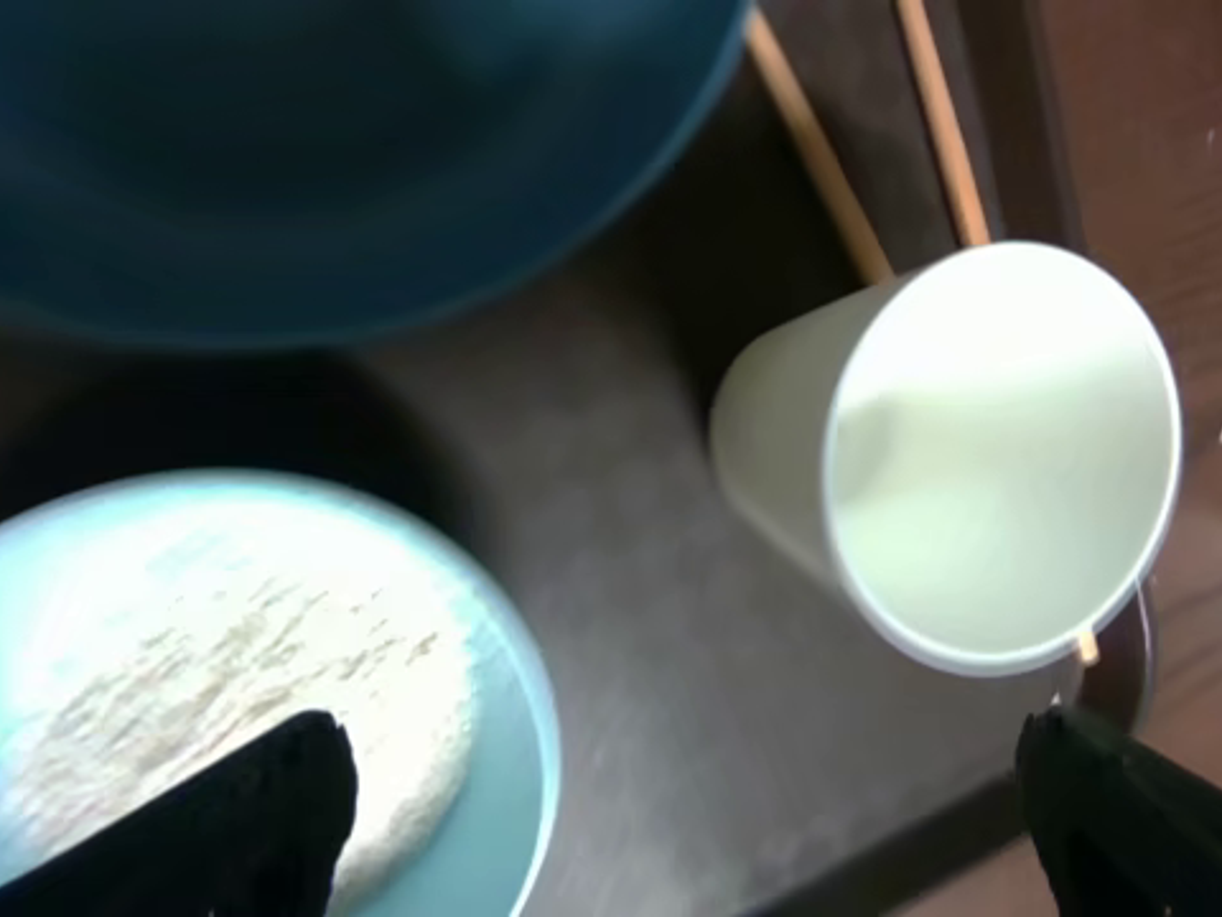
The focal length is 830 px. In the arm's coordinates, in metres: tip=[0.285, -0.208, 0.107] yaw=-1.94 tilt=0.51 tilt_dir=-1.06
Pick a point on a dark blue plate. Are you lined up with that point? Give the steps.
Dark blue plate: pixel (179, 174)
Where the gripper would land: (516, 561)
Offset right in the picture ≈ -0.071 m
Offset up in the picture ≈ 0.086 m
Picture right, in the arm's axes = (cos(yaw), sin(yaw)) = (cos(-1.94), sin(-1.94)) = (-0.361, -0.933)
Picture up, in the arm's axes = (-sin(yaw), cos(yaw)) = (0.933, -0.361)
Move = offset right × picture right + offset up × picture up = -0.071 × (-0.361, -0.933) + 0.086 × (0.933, -0.361) = (0.106, 0.035) m
Target = tip + move = (0.285, -0.208) + (0.106, 0.035) = (0.391, -0.173) m
Distance to move = √(0.106² + 0.035²) = 0.112 m
Lined up (within 0.02 m)? 0.112 ≥ 0.02, so no
